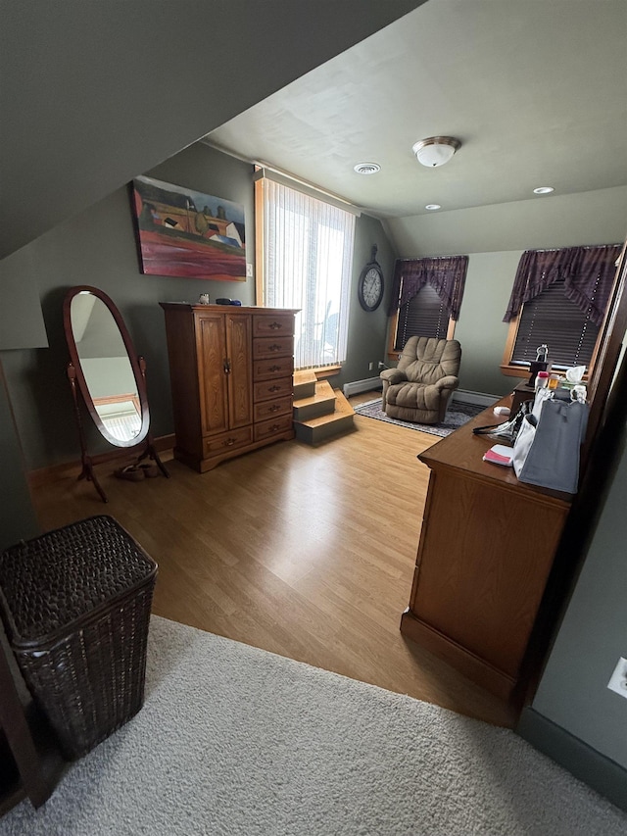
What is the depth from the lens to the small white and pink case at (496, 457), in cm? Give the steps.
Edge pixels: (483, 455), (512, 462)
Real size across the view ≈ 10.4 cm
Size in the image = √((512 − 483)² + (462 − 455)²) = 30 px
Focal length ≈ 330 px
Depth = focal length × real size / size in the image = 330 × 10.4 / 30 = 114.4 cm
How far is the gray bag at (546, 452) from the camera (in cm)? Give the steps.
Edge pixels: (555, 399), (542, 487)
Real size across the view ≈ 25.6 cm
Size in the image = √((555 − 542)² + (487 − 399)²) = 89 px
Depth = focal length × real size / size in the image = 330 × 25.6 / 89 = 94.9 cm
